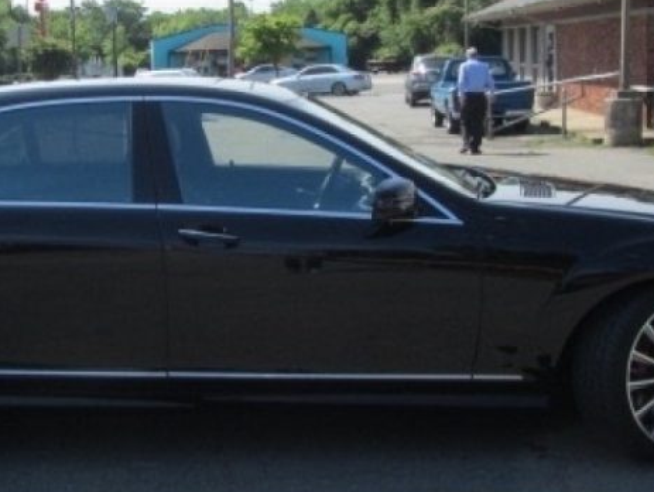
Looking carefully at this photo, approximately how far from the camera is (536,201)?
5071 millimetres

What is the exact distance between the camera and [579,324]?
4.92 metres

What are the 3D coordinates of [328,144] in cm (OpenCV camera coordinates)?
(0, -43, 496)

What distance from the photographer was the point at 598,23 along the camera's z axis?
27.7 meters

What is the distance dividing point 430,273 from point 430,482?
83cm

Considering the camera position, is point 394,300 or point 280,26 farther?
point 280,26

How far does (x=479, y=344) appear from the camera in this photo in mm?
4858

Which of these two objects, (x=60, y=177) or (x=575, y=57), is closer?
(x=60, y=177)

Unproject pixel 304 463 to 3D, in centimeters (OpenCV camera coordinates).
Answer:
(-10, 91, 500)

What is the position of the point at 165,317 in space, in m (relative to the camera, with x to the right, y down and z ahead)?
(-0.66, 0.29, 4.77)

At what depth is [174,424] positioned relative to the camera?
18.0 feet

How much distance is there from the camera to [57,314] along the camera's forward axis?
4.78 metres

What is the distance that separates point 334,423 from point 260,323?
36.3 inches

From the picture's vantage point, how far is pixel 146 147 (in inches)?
193

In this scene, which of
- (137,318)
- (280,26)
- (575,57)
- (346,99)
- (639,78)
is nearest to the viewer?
(137,318)

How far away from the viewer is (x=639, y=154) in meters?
19.8

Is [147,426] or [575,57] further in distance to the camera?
[575,57]

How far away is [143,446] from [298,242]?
47.7 inches

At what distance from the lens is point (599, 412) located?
4909mm

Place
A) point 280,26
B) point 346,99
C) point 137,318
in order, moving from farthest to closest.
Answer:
point 280,26
point 346,99
point 137,318

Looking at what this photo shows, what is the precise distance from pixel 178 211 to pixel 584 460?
1.97m

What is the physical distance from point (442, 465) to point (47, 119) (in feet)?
7.25

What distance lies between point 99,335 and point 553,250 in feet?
6.14
